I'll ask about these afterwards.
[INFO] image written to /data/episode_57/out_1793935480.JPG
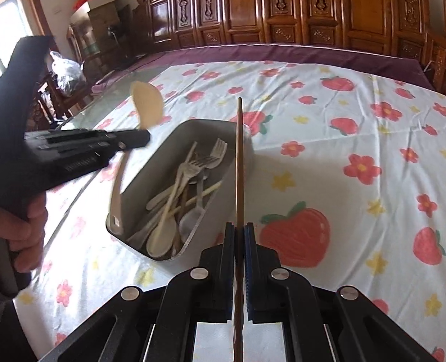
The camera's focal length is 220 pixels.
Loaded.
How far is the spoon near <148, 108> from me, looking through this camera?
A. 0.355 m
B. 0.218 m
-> B
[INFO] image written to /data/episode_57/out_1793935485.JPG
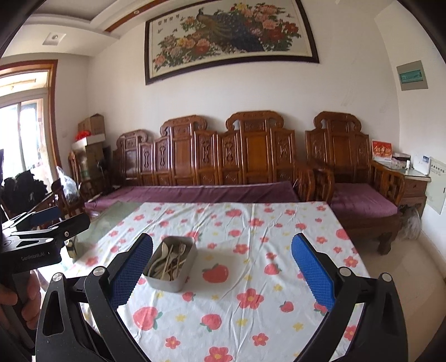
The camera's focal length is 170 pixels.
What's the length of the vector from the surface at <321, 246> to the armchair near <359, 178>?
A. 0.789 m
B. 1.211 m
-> B
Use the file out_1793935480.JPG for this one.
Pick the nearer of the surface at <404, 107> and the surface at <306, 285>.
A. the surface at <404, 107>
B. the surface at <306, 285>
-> B
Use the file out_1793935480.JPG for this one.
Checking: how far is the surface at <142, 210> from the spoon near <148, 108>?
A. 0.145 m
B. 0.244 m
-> A
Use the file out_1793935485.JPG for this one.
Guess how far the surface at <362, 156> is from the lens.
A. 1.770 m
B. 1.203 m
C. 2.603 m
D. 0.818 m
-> B
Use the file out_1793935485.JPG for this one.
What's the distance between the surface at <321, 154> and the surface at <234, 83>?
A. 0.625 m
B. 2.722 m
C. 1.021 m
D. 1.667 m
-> C
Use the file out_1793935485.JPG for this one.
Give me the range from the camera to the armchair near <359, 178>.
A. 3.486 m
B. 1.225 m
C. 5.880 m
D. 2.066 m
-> B
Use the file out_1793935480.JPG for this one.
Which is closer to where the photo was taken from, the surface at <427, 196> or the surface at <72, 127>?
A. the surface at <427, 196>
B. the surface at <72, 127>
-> A
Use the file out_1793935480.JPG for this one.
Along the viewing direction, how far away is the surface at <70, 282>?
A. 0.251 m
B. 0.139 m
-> A
